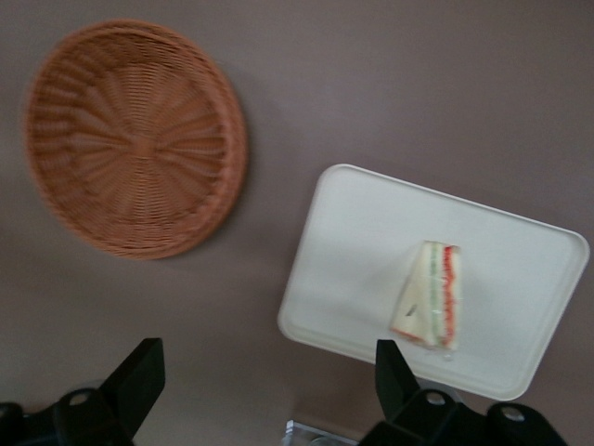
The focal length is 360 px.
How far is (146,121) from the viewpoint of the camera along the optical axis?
483 mm

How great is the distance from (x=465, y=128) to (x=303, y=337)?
36.7 centimetres

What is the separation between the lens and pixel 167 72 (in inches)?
18.48

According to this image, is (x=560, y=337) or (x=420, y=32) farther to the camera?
(x=560, y=337)

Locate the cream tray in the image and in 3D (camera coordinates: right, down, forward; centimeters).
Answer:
[353, 252], at (7.5, 3.4, 50.8)

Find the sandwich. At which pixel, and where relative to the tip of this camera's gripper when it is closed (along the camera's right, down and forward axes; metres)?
(432, 295), offset (0.201, 0.043, 0.345)

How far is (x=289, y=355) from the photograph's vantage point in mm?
544

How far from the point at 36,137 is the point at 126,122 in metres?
0.112

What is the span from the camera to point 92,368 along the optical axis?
0.571 metres

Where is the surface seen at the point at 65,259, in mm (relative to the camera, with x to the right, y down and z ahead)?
(-354, 48, 541)

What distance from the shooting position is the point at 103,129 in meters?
0.491

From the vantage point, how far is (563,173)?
0.470 m

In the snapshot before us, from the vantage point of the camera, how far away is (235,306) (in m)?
0.536

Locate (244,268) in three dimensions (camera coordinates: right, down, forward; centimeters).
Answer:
(-8.0, 6.0, 52.5)

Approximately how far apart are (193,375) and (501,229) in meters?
0.503

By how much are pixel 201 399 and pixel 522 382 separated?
19.12 inches

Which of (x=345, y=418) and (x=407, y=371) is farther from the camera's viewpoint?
(x=345, y=418)

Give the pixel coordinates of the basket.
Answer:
(135, 137)

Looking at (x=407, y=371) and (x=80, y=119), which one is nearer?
(x=407, y=371)

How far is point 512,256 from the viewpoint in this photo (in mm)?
493
